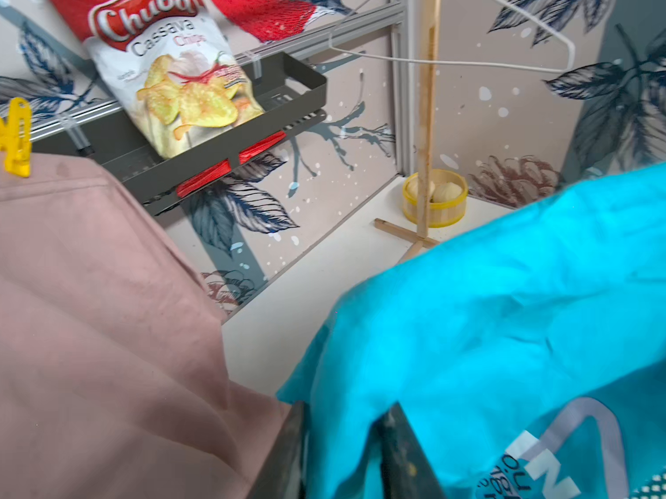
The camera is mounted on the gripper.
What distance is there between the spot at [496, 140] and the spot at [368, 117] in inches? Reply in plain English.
Between the spot at [496, 140] and the spot at [368, 117], the distance is 13.6 inches.

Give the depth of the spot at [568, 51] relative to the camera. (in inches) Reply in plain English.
The depth of the spot at [568, 51] is 22.3 inches.

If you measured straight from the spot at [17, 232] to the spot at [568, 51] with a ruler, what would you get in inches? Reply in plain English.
A string stretched from the spot at [17, 232] to the spot at [568, 51] would measure 33.2 inches.

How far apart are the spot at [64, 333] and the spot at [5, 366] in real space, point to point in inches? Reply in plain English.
Measured in 3D, the distance from the spot at [64, 333] to the spot at [5, 366] is 1.5 inches.

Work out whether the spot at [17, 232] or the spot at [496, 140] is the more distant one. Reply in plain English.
From the camera's viewpoint, the farther of the spot at [17, 232] and the spot at [496, 140] is the spot at [496, 140].

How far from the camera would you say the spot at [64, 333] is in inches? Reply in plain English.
From where the picture was taken, the spot at [64, 333] is about 8.2 inches away.

